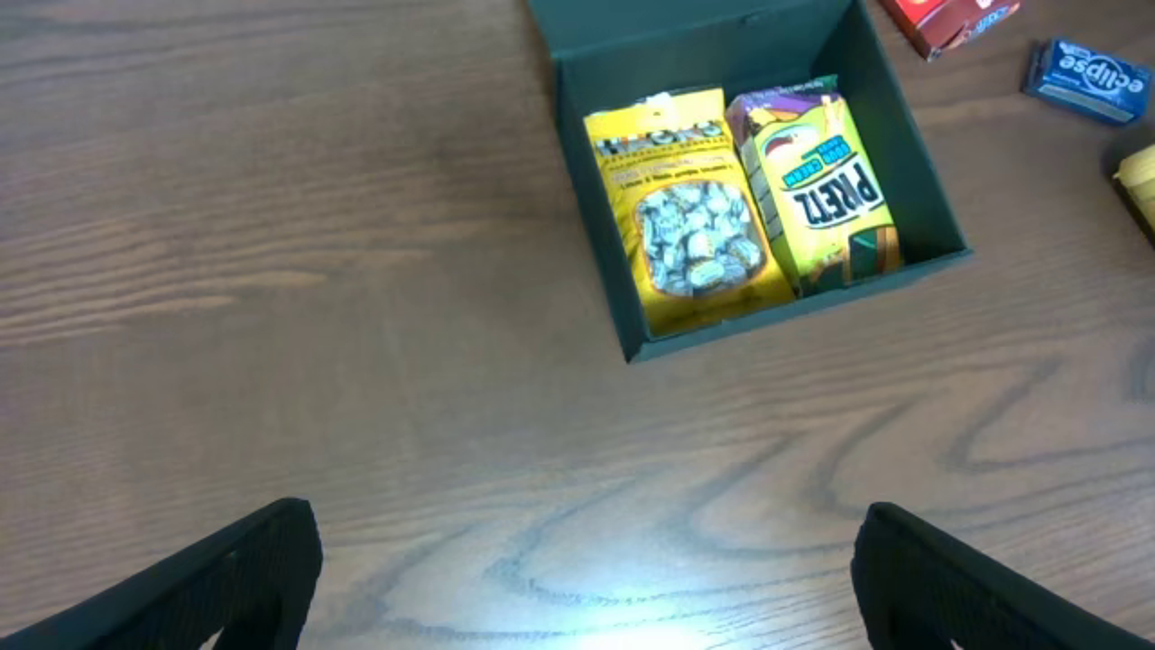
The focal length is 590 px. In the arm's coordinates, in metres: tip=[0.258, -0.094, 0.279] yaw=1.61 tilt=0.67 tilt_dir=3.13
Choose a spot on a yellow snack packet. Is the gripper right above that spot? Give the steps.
Yellow snack packet: at (708, 273)
Spot straight below the gripper: (560, 473)
Offset right in the picture ~ 0.092 m
Offset up in the picture ~ 0.125 m
Picture right, in the arm's axes = (cos(yaw), sin(yaw)) = (cos(1.61), sin(1.61)) = (-0.039, 0.999)
Picture up, in the arm's axes = (-sin(yaw), cos(yaw)) = (-0.999, -0.039)
Move = offset right * picture right + offset up * picture up = 0.092 * (-0.039, 0.999) + 0.125 * (-0.999, -0.039) = (-0.128, 0.087) m
Goal = tip + move = (0.258, -0.094) + (-0.128, 0.087) = (0.130, -0.007) m
Length of the move = sqrt((-0.128)**2 + 0.087**2) = 0.155 m
Lined up (within 0.02 m)? 0.155 >= 0.02, so no
